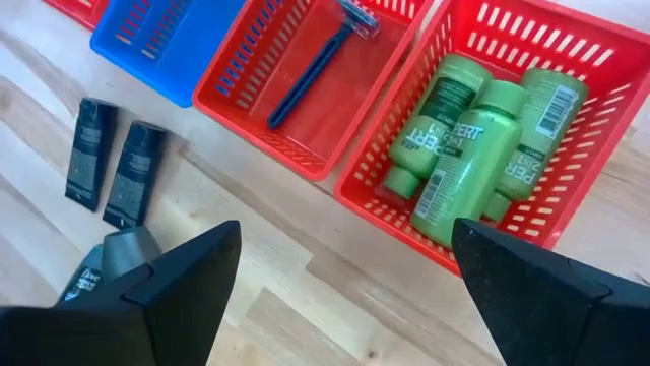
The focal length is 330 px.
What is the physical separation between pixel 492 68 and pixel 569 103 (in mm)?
56

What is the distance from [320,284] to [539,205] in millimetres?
155

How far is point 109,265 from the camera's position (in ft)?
0.824

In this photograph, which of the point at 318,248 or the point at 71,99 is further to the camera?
the point at 71,99

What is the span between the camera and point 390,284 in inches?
9.36

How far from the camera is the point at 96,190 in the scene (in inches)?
12.17

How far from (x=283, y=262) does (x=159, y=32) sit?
0.761 ft

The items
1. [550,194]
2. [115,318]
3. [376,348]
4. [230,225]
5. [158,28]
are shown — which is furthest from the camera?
[158,28]

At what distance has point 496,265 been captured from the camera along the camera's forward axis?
0.279 feet

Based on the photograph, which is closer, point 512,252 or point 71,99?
point 512,252

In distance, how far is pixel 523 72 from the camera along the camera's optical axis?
8.77 inches

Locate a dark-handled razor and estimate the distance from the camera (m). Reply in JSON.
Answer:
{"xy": [315, 66], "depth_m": 0.258}

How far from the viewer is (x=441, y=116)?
0.210 meters

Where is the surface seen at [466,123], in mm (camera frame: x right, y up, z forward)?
(85, 35, 194)

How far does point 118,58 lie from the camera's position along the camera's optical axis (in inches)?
9.87

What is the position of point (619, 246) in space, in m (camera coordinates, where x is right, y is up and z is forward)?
(0.186, -0.040, 0.204)

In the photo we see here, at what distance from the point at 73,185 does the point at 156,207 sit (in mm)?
91

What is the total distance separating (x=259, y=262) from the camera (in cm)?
26.6
